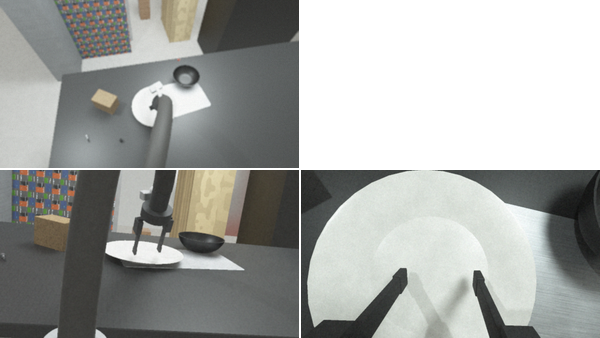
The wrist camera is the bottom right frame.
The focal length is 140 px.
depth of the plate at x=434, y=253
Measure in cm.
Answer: about 16.6 cm
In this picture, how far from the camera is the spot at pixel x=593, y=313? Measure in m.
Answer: about 0.182 m
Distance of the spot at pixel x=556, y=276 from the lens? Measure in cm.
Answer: about 18.3 cm
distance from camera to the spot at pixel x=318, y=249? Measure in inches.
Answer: about 5.5 in
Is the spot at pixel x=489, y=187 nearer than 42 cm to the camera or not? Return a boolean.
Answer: true
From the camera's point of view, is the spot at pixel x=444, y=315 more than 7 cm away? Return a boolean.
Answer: true
